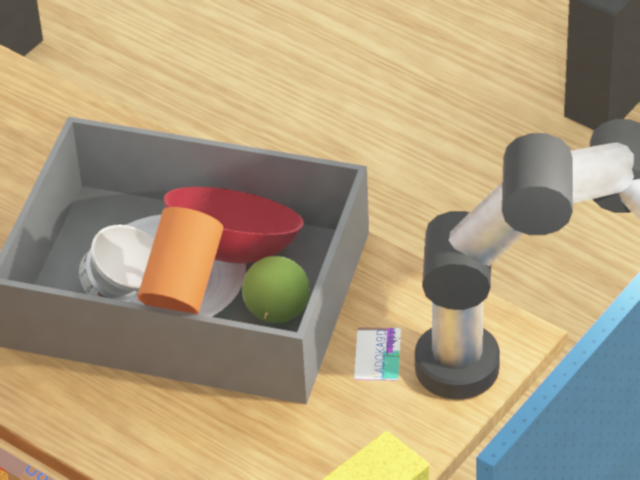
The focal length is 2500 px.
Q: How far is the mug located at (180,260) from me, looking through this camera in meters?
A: 2.96m
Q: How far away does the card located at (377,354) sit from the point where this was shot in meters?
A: 3.09m
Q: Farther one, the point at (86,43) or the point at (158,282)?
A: the point at (86,43)
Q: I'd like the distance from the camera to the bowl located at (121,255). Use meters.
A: 3.12m
